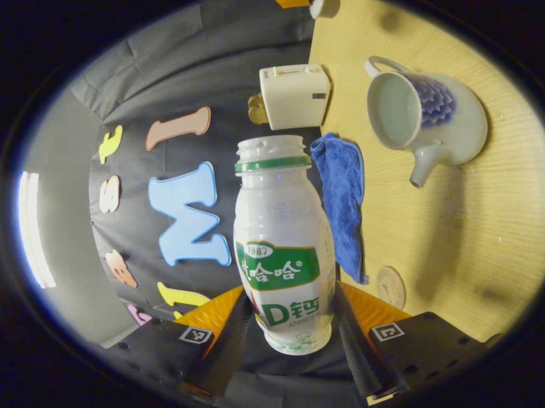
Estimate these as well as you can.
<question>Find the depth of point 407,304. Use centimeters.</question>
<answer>About 18.0 centimeters.</answer>
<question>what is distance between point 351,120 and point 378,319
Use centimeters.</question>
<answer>About 38.3 centimeters.</answer>
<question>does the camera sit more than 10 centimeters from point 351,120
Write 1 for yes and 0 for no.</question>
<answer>1</answer>
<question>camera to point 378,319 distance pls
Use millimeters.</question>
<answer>About 66 millimeters.</answer>
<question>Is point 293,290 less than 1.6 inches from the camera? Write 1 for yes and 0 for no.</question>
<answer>0</answer>
